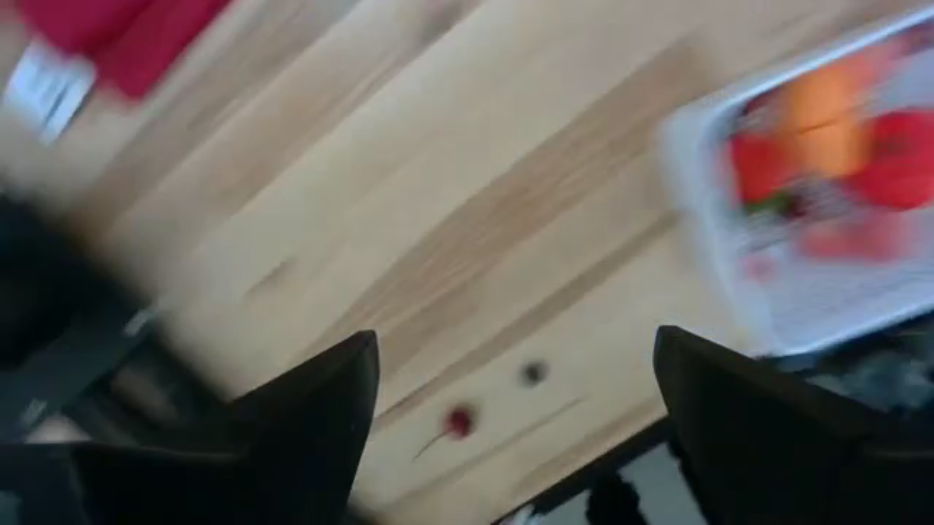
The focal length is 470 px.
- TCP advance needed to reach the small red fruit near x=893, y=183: 0.177 m
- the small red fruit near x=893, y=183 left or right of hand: Right
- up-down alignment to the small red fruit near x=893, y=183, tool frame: Up 0.009 m
